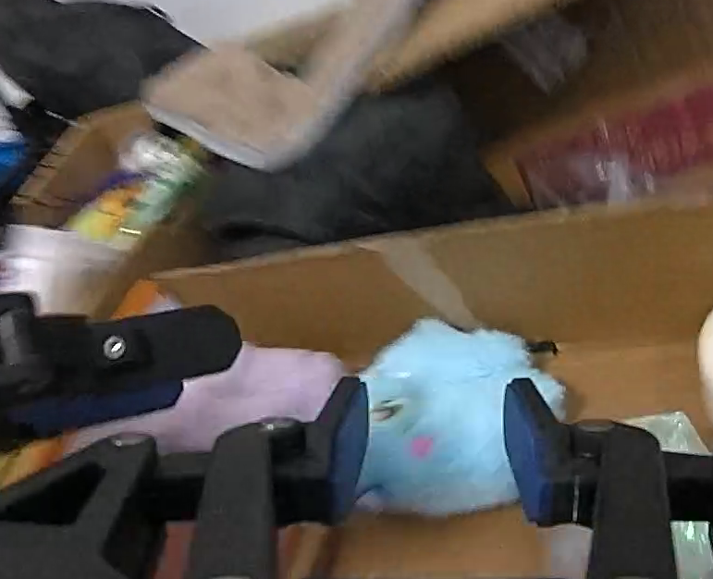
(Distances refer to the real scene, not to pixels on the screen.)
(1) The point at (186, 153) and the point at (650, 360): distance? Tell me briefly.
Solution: Best guess: 36 cm.
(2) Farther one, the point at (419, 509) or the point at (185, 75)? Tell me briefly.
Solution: The farther one is the point at (185, 75).
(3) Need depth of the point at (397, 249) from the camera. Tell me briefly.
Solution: It's about 28 cm away.
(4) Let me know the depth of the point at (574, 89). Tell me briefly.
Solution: The point at (574, 89) sits about 38 cm away.
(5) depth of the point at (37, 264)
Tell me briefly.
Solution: 35 cm from the camera.
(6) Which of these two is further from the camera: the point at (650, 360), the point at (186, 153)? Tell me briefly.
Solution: I'd go with the point at (186, 153).
